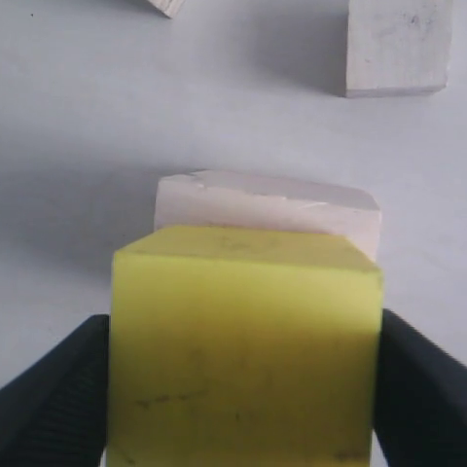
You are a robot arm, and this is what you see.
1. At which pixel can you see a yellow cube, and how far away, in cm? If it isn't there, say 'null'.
(245, 341), 10.3cm
